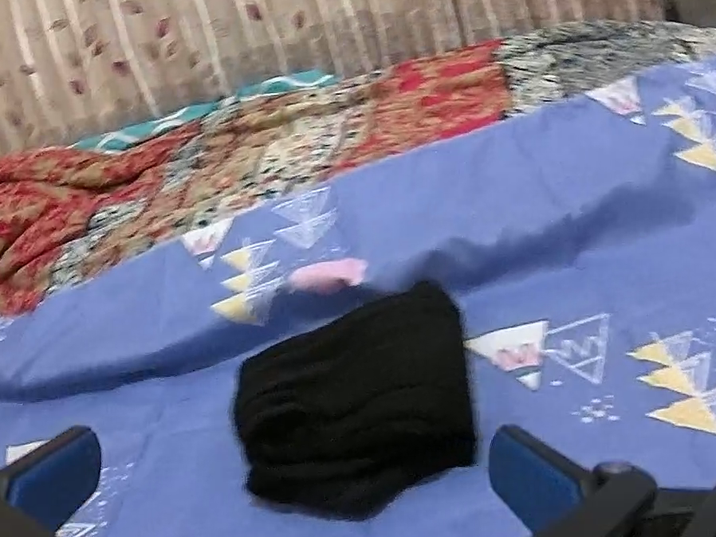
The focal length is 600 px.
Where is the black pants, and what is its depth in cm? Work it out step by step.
Location: (357, 405)
Endpoints: (247, 465), (468, 363)
Span in the image = √((468 - 247)² + (465 - 363)²) = 243 px
True span ≈ 19.4 cm
Distance from the camera = focal length × true span / span in the image = 600 × 19.4 / 243 = 47.9 cm
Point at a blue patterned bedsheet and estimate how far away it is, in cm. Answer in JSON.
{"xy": [624, 273], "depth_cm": 54.3}
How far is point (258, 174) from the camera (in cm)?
87.3
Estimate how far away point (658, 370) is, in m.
0.425
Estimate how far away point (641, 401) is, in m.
0.408
